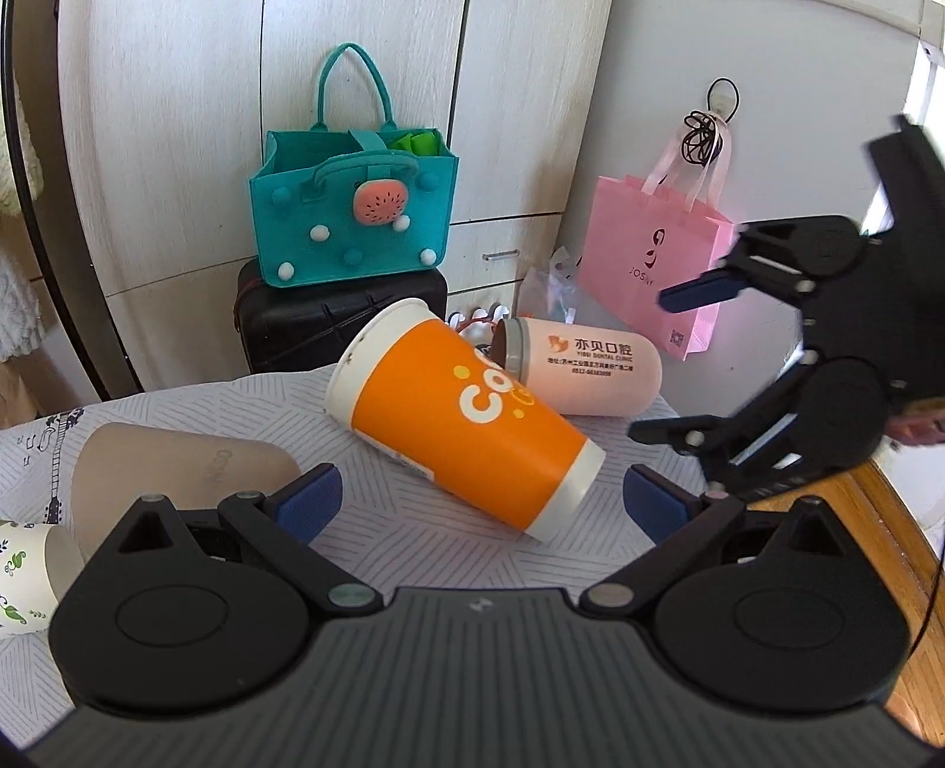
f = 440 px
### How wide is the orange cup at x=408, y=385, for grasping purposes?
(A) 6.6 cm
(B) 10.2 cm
A

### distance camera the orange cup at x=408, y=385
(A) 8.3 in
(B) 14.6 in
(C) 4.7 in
A

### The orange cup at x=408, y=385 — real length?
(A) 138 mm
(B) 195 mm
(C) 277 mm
A

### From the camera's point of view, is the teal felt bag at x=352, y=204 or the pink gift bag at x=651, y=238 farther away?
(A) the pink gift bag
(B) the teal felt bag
A

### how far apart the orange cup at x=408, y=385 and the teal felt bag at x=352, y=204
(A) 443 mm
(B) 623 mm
A

